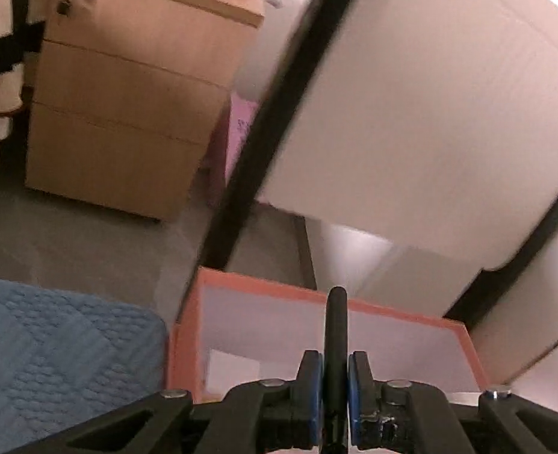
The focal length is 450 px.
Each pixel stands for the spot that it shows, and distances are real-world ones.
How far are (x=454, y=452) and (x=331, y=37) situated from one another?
28.7 centimetres

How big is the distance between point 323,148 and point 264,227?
92.5cm

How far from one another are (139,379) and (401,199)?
0.30 meters

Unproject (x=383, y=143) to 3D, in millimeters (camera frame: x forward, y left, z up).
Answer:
(356, -84, 69)

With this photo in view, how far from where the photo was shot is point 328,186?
1.235 ft

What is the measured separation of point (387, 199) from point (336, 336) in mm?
273

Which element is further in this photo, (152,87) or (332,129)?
(152,87)

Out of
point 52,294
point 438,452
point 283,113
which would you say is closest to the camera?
point 438,452

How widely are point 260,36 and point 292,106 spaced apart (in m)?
1.02

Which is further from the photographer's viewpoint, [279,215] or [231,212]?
[279,215]

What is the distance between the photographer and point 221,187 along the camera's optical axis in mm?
1179

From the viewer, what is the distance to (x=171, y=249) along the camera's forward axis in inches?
43.08

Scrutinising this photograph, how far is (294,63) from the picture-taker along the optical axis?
1.001 ft

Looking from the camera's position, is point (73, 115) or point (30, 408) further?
point (73, 115)

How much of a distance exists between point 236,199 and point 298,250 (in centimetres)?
90.2

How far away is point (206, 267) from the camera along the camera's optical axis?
15.86 inches

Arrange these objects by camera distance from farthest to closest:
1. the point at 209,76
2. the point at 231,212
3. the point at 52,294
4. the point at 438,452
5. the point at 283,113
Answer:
the point at 209,76, the point at 52,294, the point at 231,212, the point at 283,113, the point at 438,452

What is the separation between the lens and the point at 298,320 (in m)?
0.43

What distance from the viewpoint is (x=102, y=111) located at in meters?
0.88

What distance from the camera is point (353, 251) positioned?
0.95 metres

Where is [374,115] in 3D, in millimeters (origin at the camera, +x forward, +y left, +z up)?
(339, -73, 87)

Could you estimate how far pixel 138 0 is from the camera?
28.85 inches

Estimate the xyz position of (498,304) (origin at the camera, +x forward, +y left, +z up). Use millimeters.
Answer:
(491, -263, -92)
